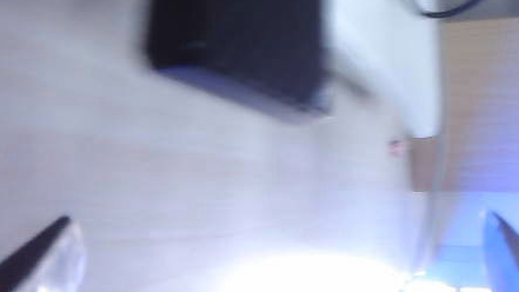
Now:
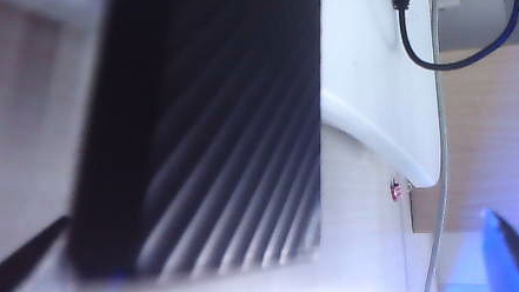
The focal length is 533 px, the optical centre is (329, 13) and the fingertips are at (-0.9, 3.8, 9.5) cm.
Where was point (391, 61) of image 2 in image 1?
[392, 11]
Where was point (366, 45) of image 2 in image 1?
out of view
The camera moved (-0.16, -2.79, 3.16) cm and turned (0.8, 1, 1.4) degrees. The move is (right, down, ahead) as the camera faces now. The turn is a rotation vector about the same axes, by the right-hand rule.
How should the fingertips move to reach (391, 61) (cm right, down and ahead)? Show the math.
In image 1: (392, 11)
Lens distortion: small
Without the rotation = (392, 11) rotated by (-0.8, -1, -1.4) degrees = (383, 17)
Shift in y = 17 - 61 = -44 px
Pixels from centre = 17 - 13 = 4 px
Depth = (focal length * move down - pixels from centre * move ahead) / shift = (533 * (-2.79) - 4 * 3.16) / (-44) = (-1487.07 - 12.64) / (-44) = -1499.71 / (-44) = 34.1 cm
Right of the camera = (x - centre x) * depth / focal length = (391 - 329) * 34.1 / 533 = 4.0 cm
Down from the camera = (y - centre y) * depth / focal length = (61 - 13) * 34.1 / 533 = 3.1 cm
From the fingertips = (right, down, depth) - fingertips = (4.0, 3.1, 34.1) - (-0.9, 3.8, 9.5) = (4.9, -0.7, 24.6) cm
Between the fingers? no
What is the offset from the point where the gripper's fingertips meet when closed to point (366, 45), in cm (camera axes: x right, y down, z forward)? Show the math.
In image 1: out of view, so can't triangulate
Depth by eye ~ 28.1 cm
Right of the camera = (x - centre x) * depth / focal length = (366 - 329) * 28.1 / 533 = 2.0 cm
Down from the camera = (y - centre y) * depth / focal length = (45 - 13) * 28.1 / 533 = 1.7 cm
From the fingertips = (right, down, depth) - fingertips = (2.0, 1.7, 28.1) - (-0.9, 3.8, 9.5) = (2.9, -2.1, 18.6) cm
Between the fingers? no
